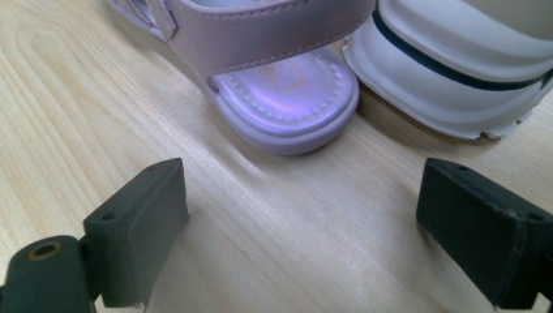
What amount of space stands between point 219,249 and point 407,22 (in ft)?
0.328

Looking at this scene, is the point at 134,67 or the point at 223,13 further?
the point at 134,67

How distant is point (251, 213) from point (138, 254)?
0.045m

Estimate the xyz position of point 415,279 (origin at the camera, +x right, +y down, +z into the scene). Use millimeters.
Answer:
(45, 40, 91)

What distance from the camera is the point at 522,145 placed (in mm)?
114

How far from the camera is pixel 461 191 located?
71 millimetres

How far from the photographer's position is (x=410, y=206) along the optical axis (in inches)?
4.03

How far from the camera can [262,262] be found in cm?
9.4

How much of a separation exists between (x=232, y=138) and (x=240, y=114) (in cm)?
1.5

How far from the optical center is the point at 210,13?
7.0 centimetres

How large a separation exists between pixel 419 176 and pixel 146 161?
107mm

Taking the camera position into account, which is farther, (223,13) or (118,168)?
(118,168)

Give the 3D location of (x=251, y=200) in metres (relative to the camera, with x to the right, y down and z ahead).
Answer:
(-0.009, 0.016, 0.105)

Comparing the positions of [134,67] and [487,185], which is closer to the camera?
[487,185]

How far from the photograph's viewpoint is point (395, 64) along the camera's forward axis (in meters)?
0.102

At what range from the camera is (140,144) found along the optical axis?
0.117 m

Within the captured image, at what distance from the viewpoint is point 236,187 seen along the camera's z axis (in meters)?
0.107

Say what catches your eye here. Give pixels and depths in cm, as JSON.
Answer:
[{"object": "matching purple sandal", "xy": [287, 98], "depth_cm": 10.9}]
